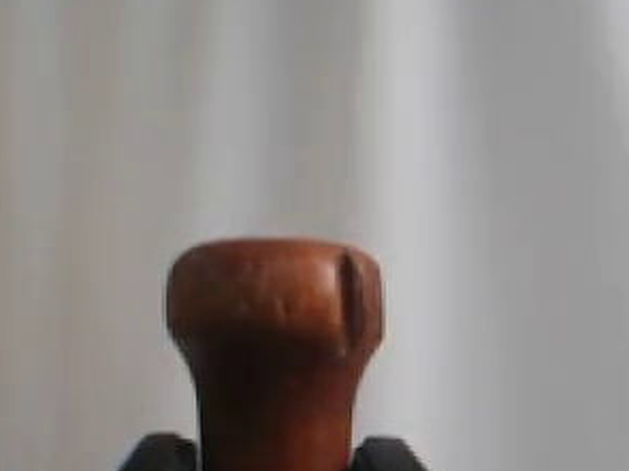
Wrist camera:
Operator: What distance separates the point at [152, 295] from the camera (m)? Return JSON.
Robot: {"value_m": 0.836}
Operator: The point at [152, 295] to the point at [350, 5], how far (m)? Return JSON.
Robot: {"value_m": 0.275}
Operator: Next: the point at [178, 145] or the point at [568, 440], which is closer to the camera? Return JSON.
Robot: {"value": "point at [568, 440]"}
